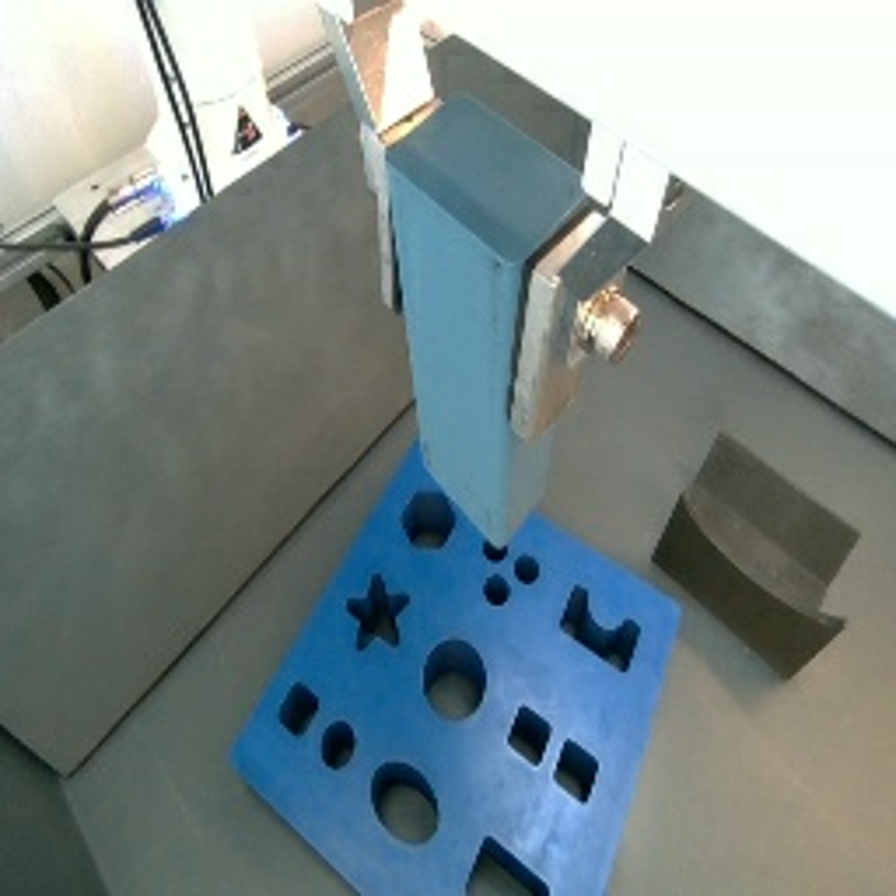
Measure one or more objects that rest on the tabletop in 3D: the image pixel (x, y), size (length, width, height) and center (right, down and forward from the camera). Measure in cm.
- dark gray curved block: [747, 544], [11.8, 10.7, 6.4], [24.8, 5.7, 44.0] cm

